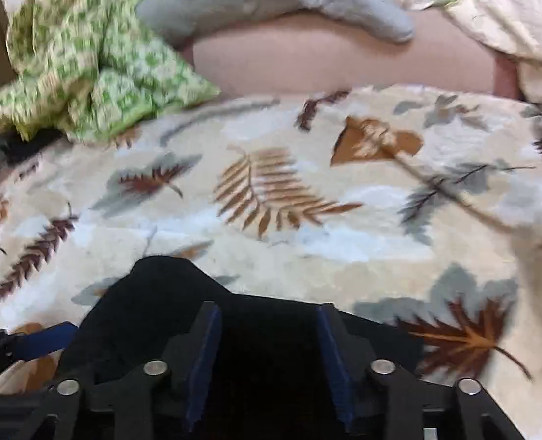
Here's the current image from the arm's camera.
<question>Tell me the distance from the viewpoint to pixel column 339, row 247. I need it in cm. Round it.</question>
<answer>It's roughly 25 cm from the lens.</answer>
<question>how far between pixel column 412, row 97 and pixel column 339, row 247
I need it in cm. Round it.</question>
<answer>Close to 35 cm.</answer>
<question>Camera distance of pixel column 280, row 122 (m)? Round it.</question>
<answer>The camera is 0.44 m from pixel column 280, row 122.</answer>
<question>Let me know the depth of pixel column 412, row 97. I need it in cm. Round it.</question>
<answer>Depth: 44 cm.</answer>
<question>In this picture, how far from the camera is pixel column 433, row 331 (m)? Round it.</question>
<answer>The depth is 0.18 m.</answer>
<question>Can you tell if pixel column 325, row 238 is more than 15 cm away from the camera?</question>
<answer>Yep</answer>
